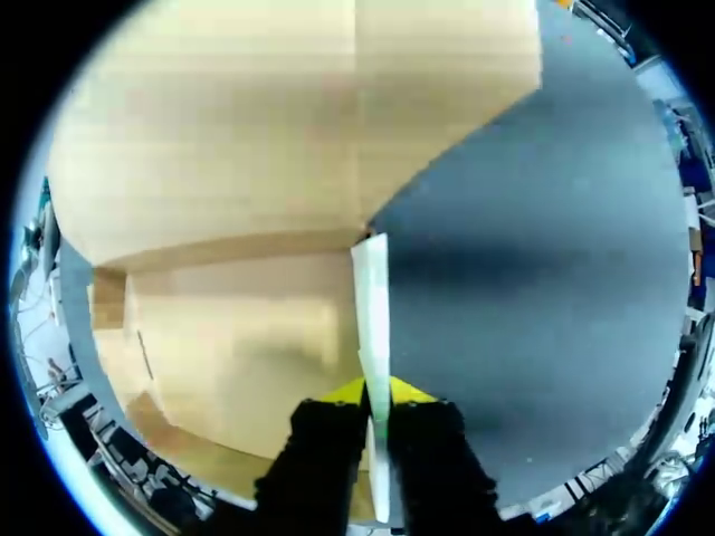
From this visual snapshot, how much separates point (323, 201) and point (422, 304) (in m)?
0.064

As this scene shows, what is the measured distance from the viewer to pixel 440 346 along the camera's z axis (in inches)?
4.12

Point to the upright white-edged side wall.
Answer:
(373, 302)

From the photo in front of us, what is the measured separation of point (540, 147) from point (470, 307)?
0.101 m

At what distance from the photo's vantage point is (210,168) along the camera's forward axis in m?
0.098

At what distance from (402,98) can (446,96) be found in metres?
0.024

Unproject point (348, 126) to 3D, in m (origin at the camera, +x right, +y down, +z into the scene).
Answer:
(-0.012, -0.077, 0.094)

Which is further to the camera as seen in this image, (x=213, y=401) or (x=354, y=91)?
(x=213, y=401)

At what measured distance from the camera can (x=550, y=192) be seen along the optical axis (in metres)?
0.092

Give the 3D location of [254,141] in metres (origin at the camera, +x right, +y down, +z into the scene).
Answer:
(-0.064, -0.077, 0.096)

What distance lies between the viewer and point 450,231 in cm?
9.8

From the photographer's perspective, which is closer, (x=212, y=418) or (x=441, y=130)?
(x=441, y=130)

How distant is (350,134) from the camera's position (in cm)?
9.4

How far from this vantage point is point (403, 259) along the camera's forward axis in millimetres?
100

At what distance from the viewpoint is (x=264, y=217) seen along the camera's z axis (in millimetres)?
101

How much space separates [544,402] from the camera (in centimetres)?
10.6

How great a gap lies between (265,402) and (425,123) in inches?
6.69
